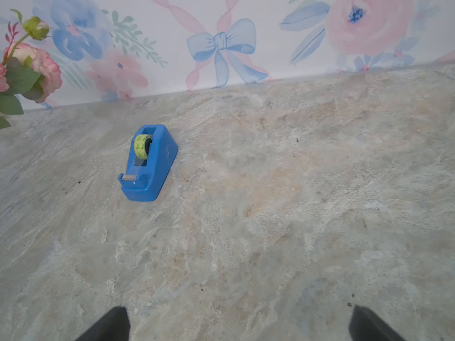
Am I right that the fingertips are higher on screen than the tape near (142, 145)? No
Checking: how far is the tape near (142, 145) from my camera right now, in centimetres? About 36.6cm
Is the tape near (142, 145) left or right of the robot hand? Left
